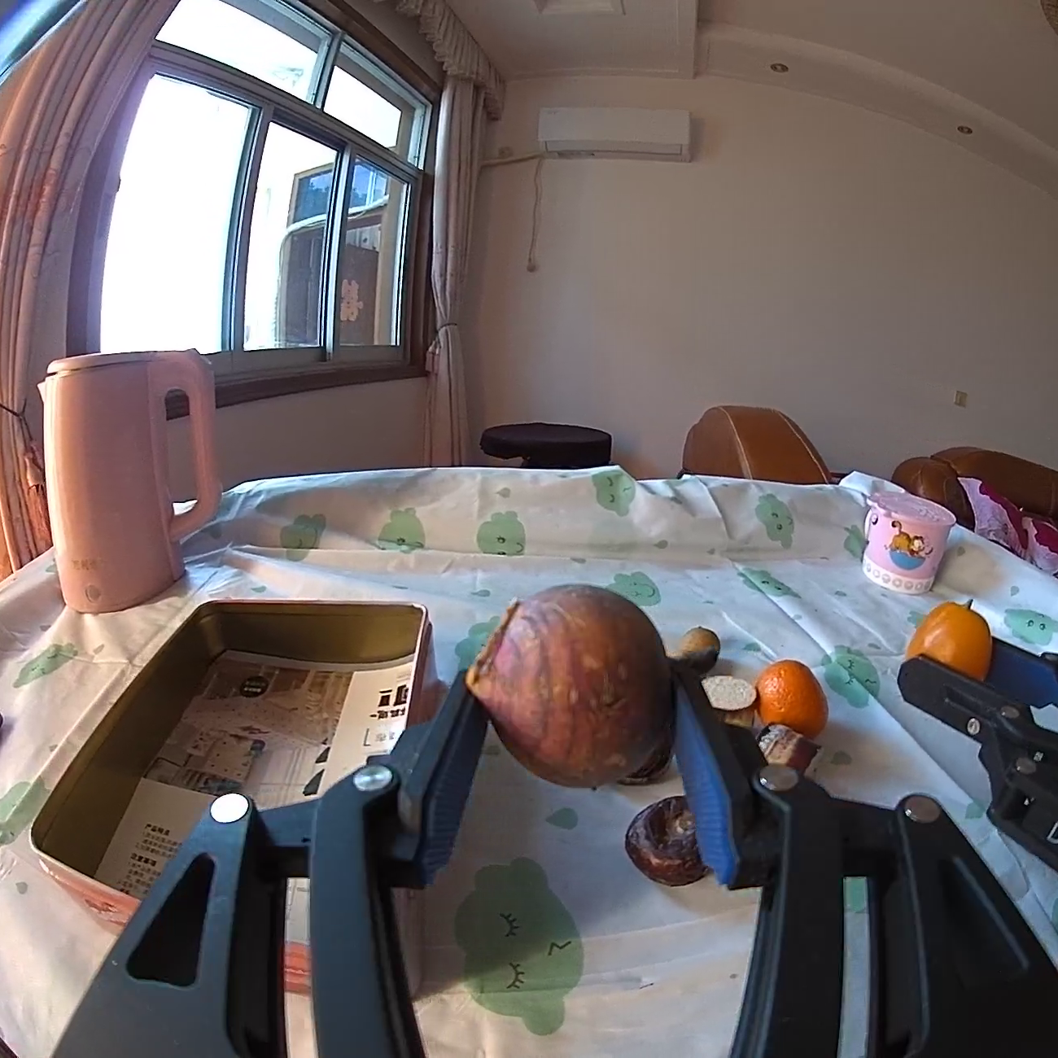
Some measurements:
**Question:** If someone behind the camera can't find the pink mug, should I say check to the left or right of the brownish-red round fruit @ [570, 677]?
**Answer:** right

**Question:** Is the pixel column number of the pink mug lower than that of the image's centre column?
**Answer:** no

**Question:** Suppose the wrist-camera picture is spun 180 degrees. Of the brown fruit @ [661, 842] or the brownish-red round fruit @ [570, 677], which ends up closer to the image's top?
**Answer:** the brown fruit

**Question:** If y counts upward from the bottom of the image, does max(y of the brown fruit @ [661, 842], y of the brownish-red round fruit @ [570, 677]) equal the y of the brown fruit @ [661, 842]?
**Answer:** no

